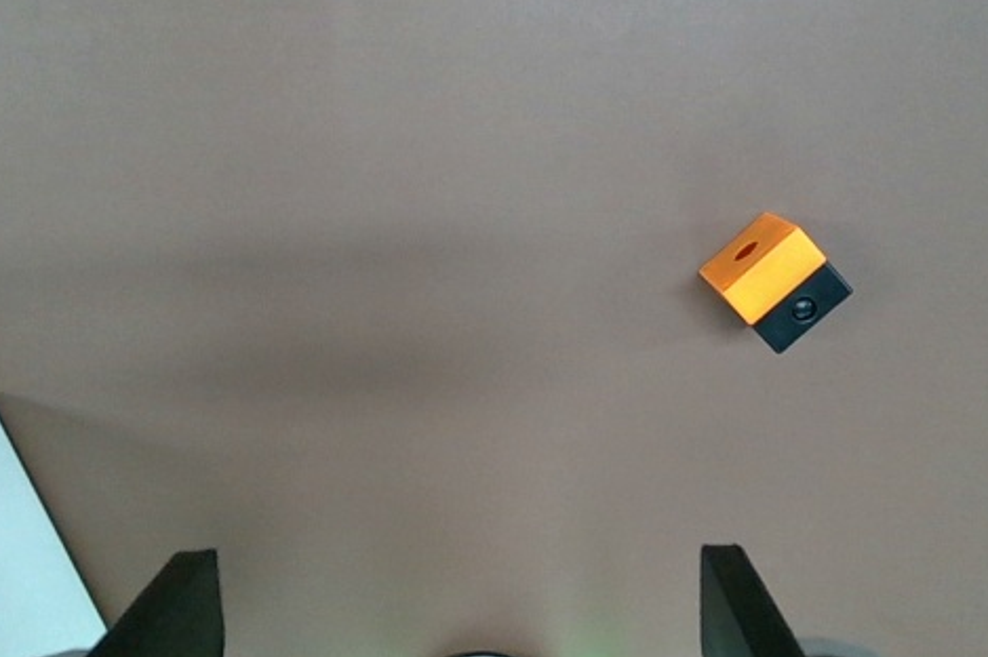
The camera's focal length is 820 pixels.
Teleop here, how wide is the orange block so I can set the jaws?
7.1 centimetres

